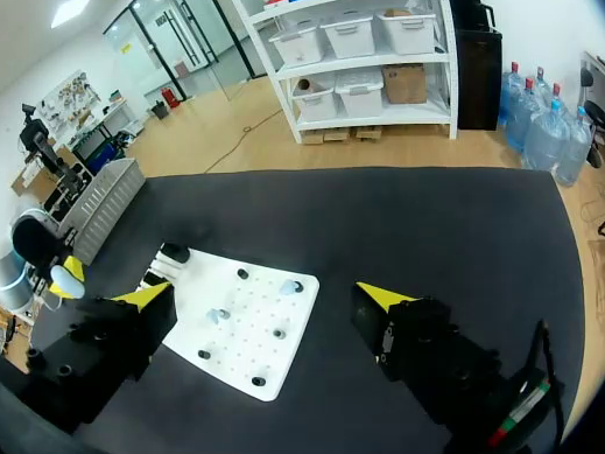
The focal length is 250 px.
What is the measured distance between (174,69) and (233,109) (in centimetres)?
180.7

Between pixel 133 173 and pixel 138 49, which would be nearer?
pixel 133 173

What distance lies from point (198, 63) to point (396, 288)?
161.16 inches

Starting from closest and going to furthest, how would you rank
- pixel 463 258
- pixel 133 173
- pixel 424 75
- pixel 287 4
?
pixel 463 258 → pixel 133 173 → pixel 287 4 → pixel 424 75

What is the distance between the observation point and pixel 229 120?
2.422m

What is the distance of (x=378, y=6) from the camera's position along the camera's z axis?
1.070 m

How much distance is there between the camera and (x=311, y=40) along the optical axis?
1098 millimetres

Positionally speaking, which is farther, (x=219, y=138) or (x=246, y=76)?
(x=246, y=76)

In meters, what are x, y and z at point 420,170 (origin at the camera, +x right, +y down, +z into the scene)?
(0.182, -0.080, 0.340)

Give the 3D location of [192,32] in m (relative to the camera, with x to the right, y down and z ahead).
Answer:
(-1.242, -2.299, 2.024)

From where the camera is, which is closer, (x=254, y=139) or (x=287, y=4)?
(x=287, y=4)

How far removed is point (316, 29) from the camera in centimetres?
105.3

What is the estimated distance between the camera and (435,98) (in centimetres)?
135.5

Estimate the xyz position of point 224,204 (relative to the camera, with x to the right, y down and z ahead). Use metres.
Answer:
(-0.141, -0.039, 0.429)

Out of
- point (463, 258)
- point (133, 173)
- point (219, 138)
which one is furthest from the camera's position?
point (219, 138)

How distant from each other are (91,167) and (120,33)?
7.953ft

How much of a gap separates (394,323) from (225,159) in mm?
2092

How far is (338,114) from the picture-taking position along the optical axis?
1532 millimetres

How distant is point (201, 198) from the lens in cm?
46.4

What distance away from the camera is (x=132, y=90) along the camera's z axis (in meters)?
3.205

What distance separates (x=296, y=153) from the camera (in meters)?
1.721

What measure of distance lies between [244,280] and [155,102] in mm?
4678

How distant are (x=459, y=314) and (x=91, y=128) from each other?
4.392 meters
